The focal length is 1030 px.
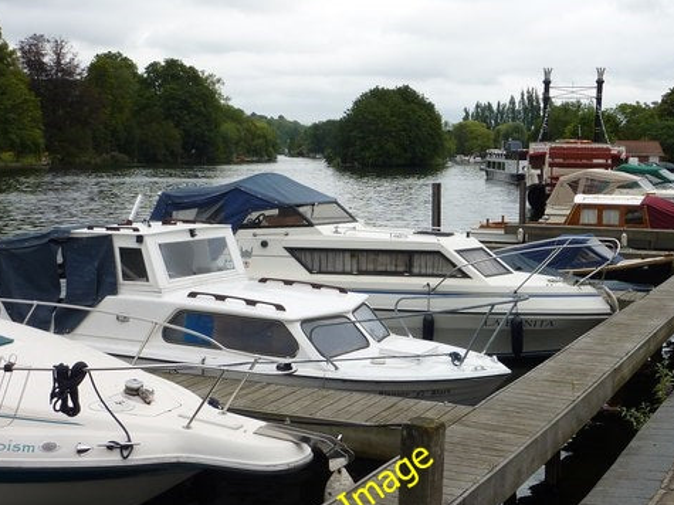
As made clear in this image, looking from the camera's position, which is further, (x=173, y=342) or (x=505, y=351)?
(x=505, y=351)

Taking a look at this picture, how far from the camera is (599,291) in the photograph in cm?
1901

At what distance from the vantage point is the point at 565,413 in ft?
31.4

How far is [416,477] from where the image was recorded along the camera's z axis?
5610 millimetres

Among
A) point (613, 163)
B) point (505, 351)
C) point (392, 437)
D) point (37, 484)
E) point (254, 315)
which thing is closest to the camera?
point (37, 484)

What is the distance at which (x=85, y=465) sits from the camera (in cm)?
868

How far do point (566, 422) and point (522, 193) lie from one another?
1033 inches

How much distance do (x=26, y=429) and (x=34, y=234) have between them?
701cm

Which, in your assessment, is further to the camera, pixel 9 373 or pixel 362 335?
pixel 362 335

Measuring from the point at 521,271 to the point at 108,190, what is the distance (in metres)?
55.3

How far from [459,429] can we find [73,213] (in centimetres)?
4502

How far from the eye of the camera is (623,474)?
27.1ft

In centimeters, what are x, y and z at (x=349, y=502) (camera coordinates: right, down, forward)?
(9, 179, 732)

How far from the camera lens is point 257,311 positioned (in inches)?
520

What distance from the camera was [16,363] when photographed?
9613 millimetres

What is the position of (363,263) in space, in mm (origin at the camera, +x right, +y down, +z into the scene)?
(501, 198, 19074)

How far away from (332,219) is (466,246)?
2998 mm

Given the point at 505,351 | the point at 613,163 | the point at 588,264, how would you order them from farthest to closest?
the point at 613,163, the point at 588,264, the point at 505,351

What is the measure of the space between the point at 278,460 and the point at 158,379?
1917 millimetres

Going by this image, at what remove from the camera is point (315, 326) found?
524 inches

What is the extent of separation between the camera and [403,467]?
5.61m

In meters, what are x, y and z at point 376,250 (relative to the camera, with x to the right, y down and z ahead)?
(0.73, -0.04, 18.97)

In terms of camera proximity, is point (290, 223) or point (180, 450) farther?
point (290, 223)
